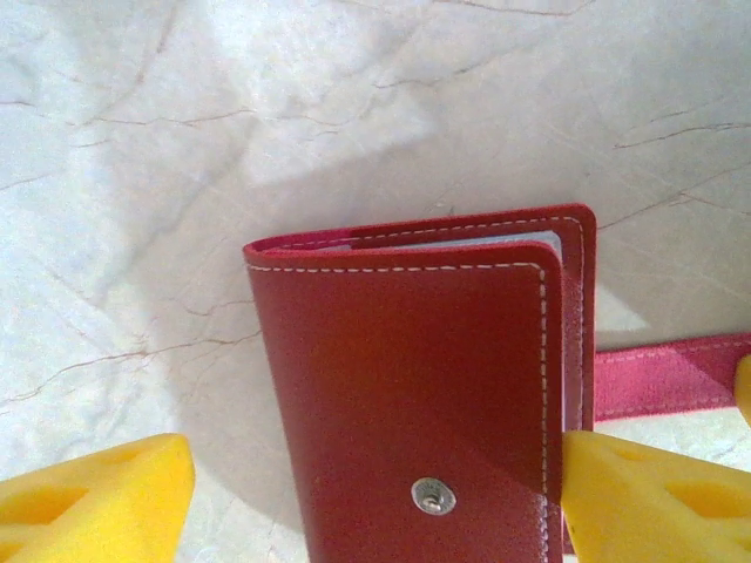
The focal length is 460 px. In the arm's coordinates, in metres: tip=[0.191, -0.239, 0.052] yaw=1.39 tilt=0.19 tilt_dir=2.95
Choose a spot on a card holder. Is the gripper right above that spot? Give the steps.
Card holder: at (410, 375)
Where the gripper would land: (372, 448)
Offset right in the picture ~ 0.007 m
Offset up in the picture ~ 0.019 m
Picture right, in the arm's axes = (cos(yaw), sin(yaw)) = (cos(1.39), sin(1.39)) = (0.180, 0.984)
Picture up, in the arm's axes = (-sin(yaw), cos(yaw)) = (-0.984, 0.180)
Move = offset right * picture right + offset up * picture up = 0.007 * (0.180, 0.984) + 0.019 * (-0.984, 0.180) = (-0.017, 0.010) m
Target = tip + move = (0.191, -0.239) + (-0.017, 0.010) = (0.174, -0.229) m
Length of the move = sqrt((-0.017)**2 + 0.010**2) = 0.01972 m
Lined up (within 0.02 m)? 0.01972 < 0.02, so yes
